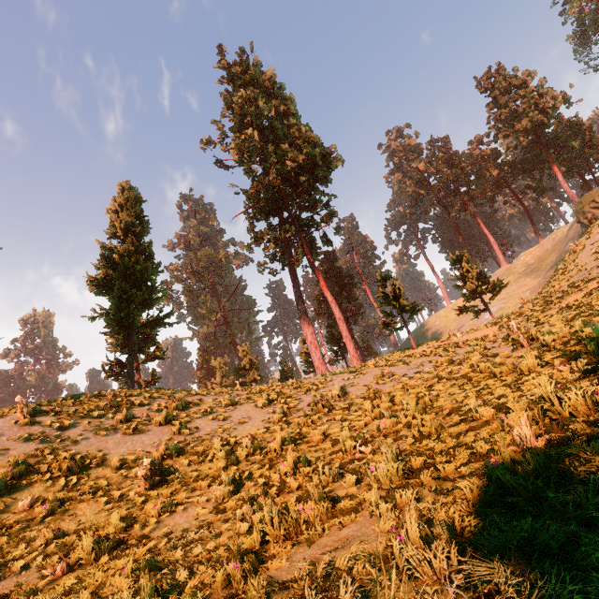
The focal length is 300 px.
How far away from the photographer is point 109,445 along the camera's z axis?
909 cm

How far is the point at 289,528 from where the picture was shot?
3.55 metres

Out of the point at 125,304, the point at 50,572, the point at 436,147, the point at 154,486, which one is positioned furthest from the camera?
the point at 436,147

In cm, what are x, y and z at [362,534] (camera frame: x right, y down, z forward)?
(62, 231, 294)

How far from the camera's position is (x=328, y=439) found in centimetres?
760

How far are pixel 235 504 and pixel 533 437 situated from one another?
4850 millimetres

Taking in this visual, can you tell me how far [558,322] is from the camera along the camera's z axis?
955 centimetres

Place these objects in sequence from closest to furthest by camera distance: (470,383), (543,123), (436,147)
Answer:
1. (470,383)
2. (543,123)
3. (436,147)

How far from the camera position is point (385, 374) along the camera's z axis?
12594 mm

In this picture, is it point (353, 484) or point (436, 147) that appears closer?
point (353, 484)

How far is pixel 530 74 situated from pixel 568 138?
13.1m

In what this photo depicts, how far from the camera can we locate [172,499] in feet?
20.2

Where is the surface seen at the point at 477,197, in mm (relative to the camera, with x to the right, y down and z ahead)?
(34658, -19740, 58219)

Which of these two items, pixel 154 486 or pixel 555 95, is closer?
pixel 154 486

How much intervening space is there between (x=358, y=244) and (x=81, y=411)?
70640mm

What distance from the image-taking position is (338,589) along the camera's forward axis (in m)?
2.13

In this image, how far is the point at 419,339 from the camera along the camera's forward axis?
54.0 meters

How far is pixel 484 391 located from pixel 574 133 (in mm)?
69027

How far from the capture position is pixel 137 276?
19719 millimetres

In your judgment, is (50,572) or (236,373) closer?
(50,572)

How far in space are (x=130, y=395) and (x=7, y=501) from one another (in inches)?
273

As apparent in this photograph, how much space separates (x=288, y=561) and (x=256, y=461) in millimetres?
4747

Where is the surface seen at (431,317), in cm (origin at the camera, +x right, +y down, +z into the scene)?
(2509, 346, 5675)
